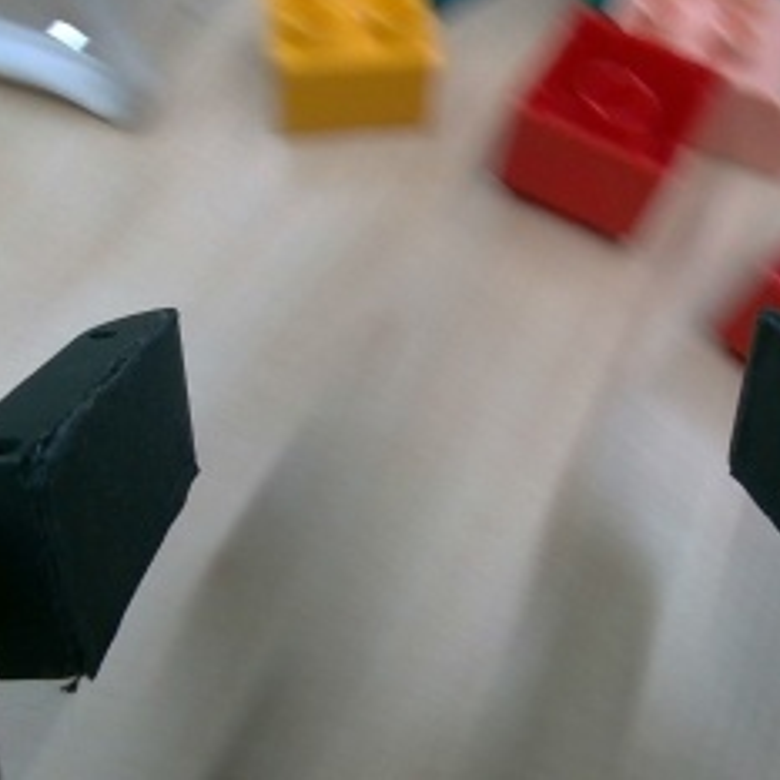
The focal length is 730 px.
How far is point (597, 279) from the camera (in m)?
0.138
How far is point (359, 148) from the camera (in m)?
0.146
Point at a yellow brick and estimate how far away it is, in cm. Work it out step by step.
Pixel: (356, 55)
Opposite edges: (269, 53), (436, 53)
Span in the image = 436 - 269 = 167 px
Real span ~ 3.1 cm
Depth = focal length * real span / span in the image = 730 * 3.1 / 167 = 13.6 cm
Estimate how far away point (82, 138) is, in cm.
14.0
